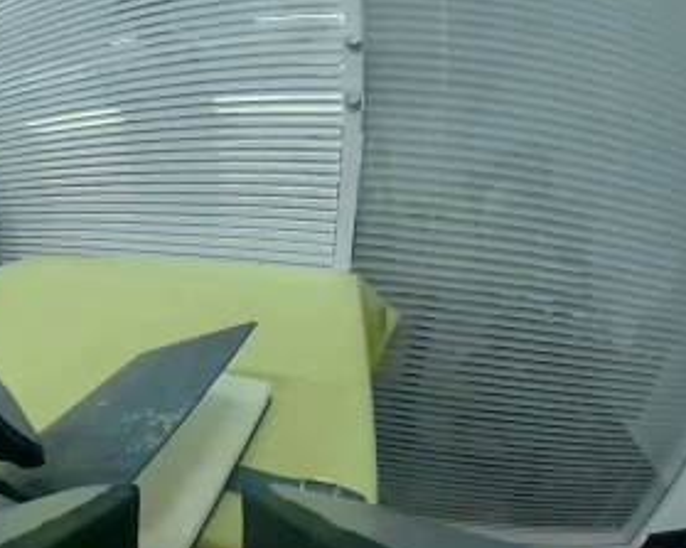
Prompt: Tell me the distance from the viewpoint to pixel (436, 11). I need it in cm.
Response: 62.2cm

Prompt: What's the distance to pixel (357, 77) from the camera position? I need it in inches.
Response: 25.0in

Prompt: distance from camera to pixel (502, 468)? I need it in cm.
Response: 86.8cm

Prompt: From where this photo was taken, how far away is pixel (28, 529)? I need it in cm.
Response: 4.3cm

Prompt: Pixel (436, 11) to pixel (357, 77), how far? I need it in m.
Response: 0.192m

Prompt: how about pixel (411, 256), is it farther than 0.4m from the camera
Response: Yes

